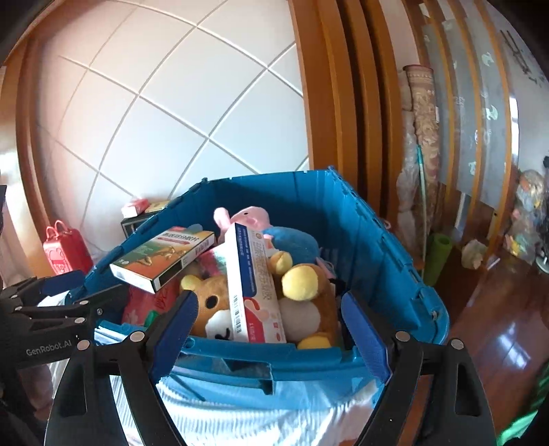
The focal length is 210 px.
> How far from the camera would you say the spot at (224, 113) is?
It's about 79.3 centimetres away.
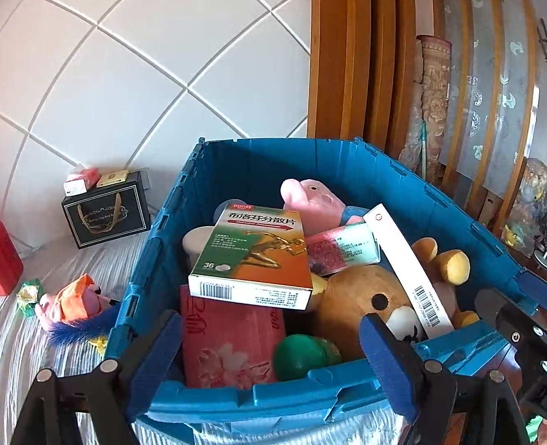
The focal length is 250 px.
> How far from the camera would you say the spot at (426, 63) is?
It's about 86.3 centimetres away.
